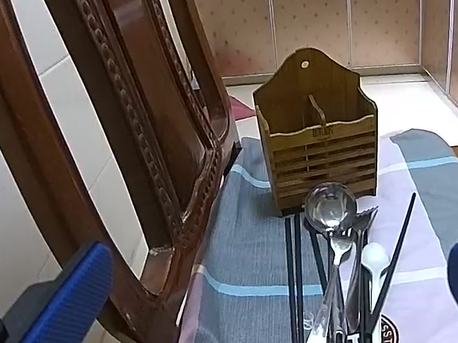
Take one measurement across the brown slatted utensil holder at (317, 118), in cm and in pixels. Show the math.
Physical span ≈ 18.6 cm
Edges: (303, 48), (330, 180)
Span in pixels = √((330 − 303)² + (180 − 48)²) = 135 px
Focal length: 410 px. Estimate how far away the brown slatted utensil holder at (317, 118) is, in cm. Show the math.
Depth = focal length × physical span / span in pixels = 410 × 18.6 / 135 = 56.5 cm
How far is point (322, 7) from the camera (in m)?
2.10
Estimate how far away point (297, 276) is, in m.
0.46
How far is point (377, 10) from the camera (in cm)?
209.2
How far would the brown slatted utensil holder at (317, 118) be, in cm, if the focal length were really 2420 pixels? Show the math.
Depth = focal length × physical span / span in pixels = 2420 × 18.6 / 135 = 333.4 cm
